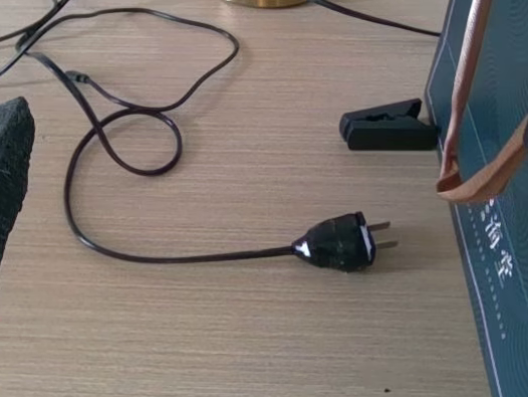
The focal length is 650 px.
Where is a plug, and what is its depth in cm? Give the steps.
Pixel: (335, 245)
Endpoints: (336, 217), (351, 272)
Span in the image = √((351 - 336)² + (272 - 217)²) = 57 px
Real span ≈ 3.2 cm
Distance = focal length · real span / span in the image = 650 · 3.2 / 57 = 36.5 cm
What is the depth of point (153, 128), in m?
0.456
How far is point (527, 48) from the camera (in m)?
0.294
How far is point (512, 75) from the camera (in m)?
0.314
